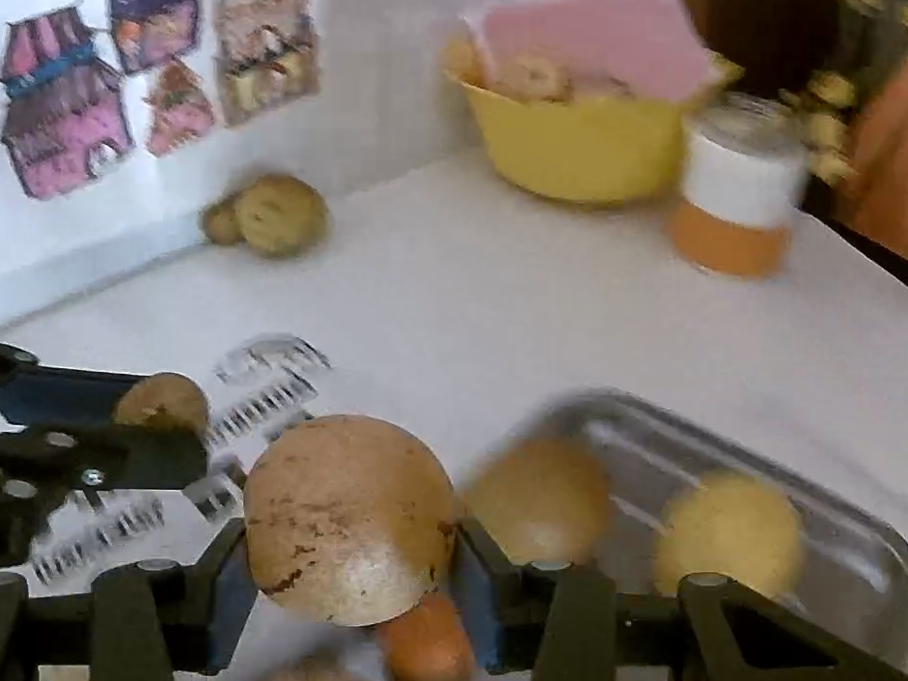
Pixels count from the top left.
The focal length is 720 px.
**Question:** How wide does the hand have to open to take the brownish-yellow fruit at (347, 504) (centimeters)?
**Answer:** 3.8 cm

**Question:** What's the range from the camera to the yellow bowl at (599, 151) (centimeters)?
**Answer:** 45.0 cm

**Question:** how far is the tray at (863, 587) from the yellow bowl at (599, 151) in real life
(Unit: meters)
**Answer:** 0.320 m

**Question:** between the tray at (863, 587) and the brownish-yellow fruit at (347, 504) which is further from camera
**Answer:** The tray

